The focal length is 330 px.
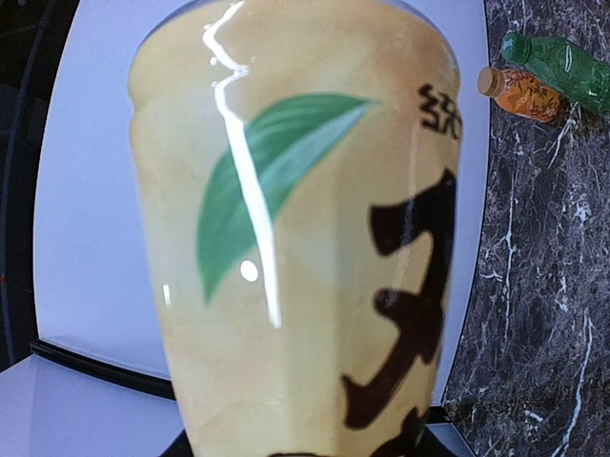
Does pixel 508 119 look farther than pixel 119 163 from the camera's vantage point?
No

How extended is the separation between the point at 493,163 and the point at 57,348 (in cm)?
99.6

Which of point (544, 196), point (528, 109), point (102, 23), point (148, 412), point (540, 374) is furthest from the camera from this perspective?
point (102, 23)

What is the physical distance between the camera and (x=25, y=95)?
0.682m

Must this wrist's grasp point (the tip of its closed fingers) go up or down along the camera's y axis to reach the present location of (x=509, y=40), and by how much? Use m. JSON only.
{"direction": "up", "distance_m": 0.232}

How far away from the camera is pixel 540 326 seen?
33.5cm

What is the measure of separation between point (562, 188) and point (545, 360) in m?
0.223

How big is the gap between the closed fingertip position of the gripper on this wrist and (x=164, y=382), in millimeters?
616

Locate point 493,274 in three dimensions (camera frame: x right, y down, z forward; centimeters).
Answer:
(32.8, 7.6, 47.7)

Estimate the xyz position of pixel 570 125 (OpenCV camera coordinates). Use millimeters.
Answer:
(356, -136, 307)

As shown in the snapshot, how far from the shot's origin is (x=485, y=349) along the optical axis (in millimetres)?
455

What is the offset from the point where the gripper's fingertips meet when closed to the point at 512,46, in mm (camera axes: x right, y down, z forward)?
(198, -225, 133)

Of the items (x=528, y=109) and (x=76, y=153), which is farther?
(x=76, y=153)

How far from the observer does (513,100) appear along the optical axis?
0.339m

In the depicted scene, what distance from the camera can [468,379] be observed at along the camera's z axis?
48.4 centimetres

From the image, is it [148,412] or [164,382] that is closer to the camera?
[148,412]

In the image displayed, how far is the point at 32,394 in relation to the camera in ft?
1.420

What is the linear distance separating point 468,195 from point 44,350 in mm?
975

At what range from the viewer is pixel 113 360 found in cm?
59.4

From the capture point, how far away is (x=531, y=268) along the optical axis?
14.91 inches

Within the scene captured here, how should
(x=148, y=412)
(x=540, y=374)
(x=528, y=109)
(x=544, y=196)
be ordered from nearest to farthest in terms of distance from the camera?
(x=540, y=374)
(x=528, y=109)
(x=544, y=196)
(x=148, y=412)

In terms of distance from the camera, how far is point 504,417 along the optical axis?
35.5cm

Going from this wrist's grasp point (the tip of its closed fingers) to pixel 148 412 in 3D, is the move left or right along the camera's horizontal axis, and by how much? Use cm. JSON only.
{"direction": "left", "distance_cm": 28.4}

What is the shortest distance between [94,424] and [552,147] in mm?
844

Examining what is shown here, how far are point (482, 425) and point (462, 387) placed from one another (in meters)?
0.096

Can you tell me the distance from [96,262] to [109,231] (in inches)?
2.85

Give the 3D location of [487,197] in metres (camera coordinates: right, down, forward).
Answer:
(0.344, -0.058, 0.521)
